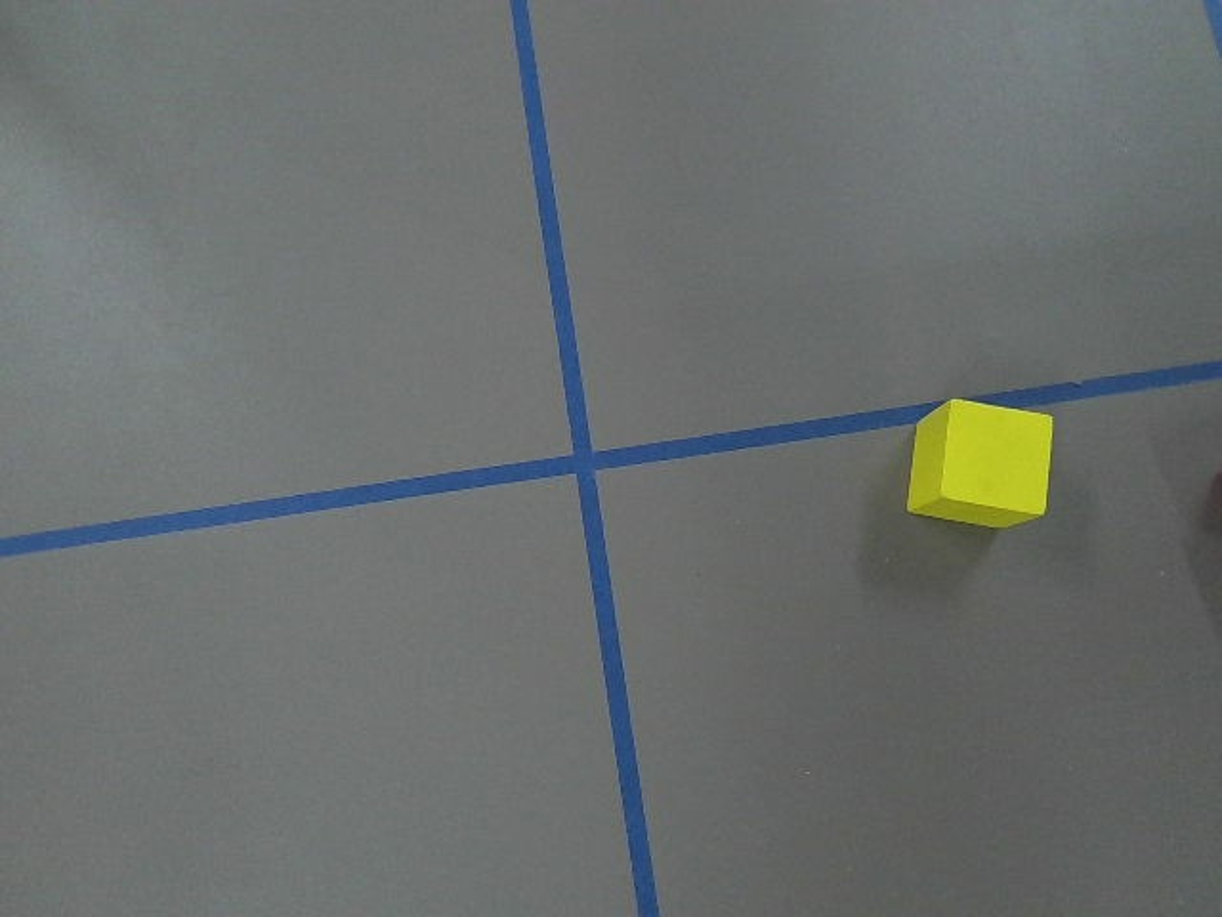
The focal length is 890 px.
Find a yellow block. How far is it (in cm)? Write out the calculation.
Pixel: (982, 457)
Endpoints: (913, 454), (1049, 473)
Size in pixels = √((1049 − 913)² + (473 − 454)²) = 137 px
Actual size ≈ 6.5 cm
Distance from the camera = focal length × actual size / size in pixels = 890 × 6.5 / 137 = 42.2 cm
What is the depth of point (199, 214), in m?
0.50
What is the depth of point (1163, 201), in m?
0.49
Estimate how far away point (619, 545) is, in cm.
46.5
